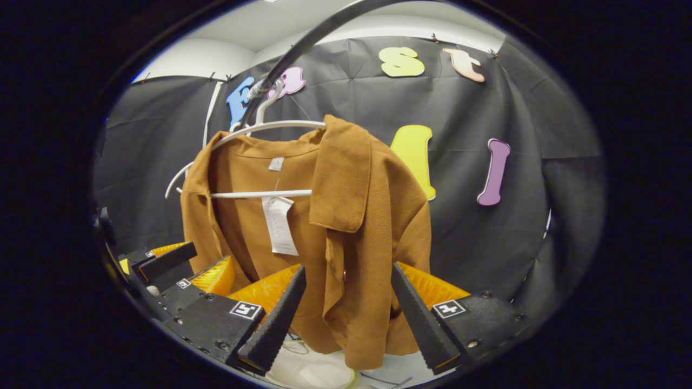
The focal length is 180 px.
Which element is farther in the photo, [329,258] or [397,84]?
[397,84]

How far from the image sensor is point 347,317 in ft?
0.68

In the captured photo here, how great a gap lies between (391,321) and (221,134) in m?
0.42

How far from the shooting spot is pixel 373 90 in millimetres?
593

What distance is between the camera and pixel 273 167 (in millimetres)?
209

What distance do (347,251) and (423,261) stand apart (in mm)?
90

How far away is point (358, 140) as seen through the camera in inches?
6.73

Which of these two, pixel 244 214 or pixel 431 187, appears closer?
pixel 244 214

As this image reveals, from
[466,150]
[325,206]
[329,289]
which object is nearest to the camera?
[325,206]

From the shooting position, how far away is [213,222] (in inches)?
6.60

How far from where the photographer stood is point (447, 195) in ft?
1.83

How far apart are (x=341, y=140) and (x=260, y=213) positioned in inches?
6.03

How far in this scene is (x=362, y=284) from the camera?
18.1 centimetres

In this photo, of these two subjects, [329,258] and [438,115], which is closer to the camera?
[329,258]

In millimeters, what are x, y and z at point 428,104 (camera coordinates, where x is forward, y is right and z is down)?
(546, 326, -434)

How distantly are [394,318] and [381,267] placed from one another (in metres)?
0.14

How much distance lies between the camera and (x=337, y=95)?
24.22 inches

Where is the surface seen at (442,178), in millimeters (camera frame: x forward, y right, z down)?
(559, 344, -83)

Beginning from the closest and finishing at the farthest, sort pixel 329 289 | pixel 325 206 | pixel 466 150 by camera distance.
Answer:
pixel 325 206, pixel 329 289, pixel 466 150

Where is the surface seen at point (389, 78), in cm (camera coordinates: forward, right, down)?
(57.6, 18.6, -60.4)

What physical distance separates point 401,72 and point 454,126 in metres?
0.38

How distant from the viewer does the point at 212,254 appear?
211mm

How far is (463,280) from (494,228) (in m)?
0.31
